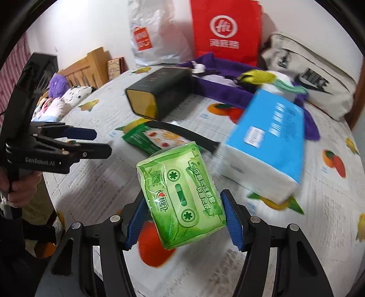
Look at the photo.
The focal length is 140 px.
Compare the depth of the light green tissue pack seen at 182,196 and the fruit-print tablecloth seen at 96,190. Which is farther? Between the fruit-print tablecloth seen at 96,190 and the light green tissue pack seen at 182,196, the one that lies farther from the camera is the fruit-print tablecloth.
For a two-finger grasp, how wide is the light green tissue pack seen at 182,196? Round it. For the light green tissue pack seen at 182,196, the width is 0.05 m.
